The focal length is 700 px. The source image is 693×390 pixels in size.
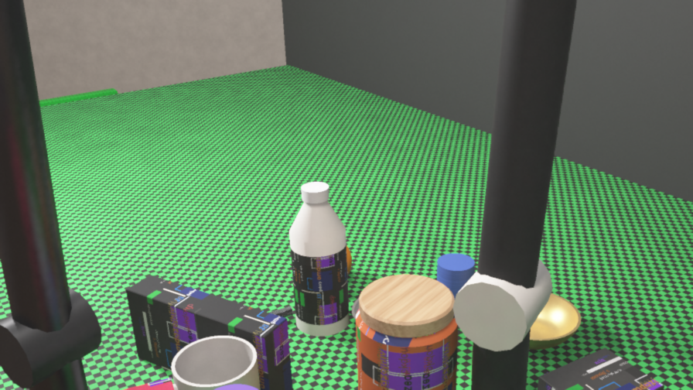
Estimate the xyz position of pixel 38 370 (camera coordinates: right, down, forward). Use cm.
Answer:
(-23.3, 13.3, 53.0)

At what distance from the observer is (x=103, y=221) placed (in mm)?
1116

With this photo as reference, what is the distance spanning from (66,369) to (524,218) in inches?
14.73

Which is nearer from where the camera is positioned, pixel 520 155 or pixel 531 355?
pixel 520 155

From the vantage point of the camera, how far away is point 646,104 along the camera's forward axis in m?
1.126

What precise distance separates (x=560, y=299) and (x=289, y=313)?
313 mm

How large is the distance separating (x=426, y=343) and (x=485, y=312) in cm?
6.3

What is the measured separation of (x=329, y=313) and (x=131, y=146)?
830mm

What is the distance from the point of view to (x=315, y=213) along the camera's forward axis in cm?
75.7

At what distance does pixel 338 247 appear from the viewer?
30.23 inches

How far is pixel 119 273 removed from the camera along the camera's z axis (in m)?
0.956

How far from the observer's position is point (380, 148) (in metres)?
1.390

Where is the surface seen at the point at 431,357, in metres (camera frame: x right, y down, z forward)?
(0.068, 0.130, 0.561)

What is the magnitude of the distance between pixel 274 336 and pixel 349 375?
4.40 inches

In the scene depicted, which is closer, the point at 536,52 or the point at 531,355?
the point at 536,52

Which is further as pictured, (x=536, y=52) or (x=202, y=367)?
(x=202, y=367)

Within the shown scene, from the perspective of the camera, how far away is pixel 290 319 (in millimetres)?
836

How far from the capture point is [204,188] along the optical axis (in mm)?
1231

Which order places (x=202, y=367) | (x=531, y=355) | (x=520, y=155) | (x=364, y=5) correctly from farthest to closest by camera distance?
(x=364, y=5) → (x=531, y=355) → (x=202, y=367) → (x=520, y=155)

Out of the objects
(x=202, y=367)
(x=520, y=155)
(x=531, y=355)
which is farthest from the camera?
(x=531, y=355)

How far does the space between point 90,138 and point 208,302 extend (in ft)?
3.086

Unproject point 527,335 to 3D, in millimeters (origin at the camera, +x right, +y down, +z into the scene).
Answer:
(139, 108, 539)

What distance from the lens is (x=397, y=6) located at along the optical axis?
161.0 centimetres
